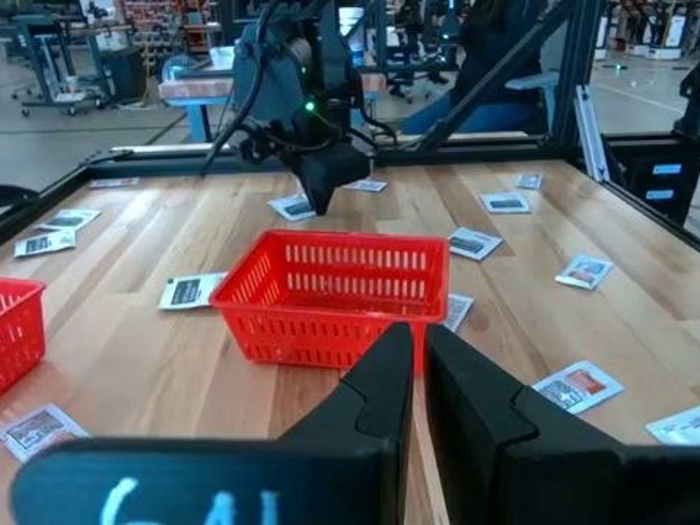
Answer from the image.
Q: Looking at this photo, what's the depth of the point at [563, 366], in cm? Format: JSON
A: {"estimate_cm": 32.1}
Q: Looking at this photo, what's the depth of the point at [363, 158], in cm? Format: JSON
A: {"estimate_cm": 50.4}
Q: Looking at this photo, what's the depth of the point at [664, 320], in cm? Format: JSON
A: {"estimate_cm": 36.1}
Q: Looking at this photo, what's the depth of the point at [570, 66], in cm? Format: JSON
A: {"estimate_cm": 68.8}
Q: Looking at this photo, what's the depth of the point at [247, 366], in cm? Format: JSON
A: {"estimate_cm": 34.1}
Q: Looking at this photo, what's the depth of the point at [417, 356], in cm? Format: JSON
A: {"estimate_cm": 30.0}
